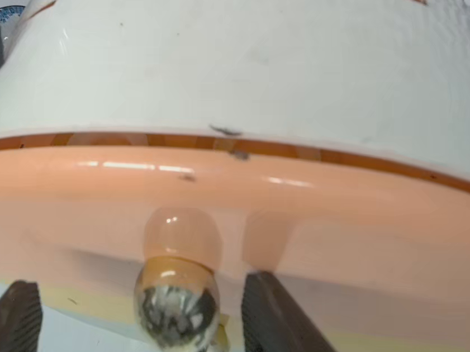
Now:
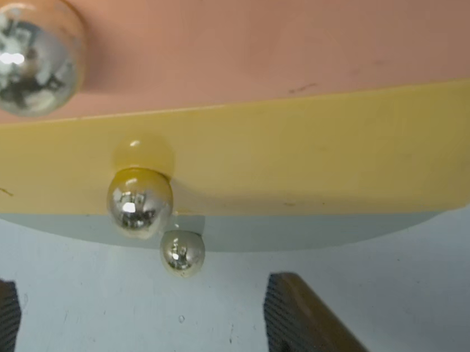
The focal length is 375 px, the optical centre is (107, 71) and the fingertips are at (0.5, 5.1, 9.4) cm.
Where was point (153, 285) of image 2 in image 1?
out of view
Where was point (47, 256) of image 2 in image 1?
[74, 336]
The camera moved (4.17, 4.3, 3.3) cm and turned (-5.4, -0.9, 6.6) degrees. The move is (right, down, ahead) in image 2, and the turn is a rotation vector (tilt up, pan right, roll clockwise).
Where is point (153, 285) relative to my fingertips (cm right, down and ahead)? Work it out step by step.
Match in image 1: out of view, so can't triangulate
Estimated depth ≈ 23.1 cm
Right of the camera ≈ 2.8 cm
Down from the camera ≈ 12.3 cm
Offset = (right, down, depth) - fingertips = (2.8, 12.3, 23.1) - (0.5, 5.1, 9.4) = (2.3, 7.2, 13.7) cm
Between the fingers? no
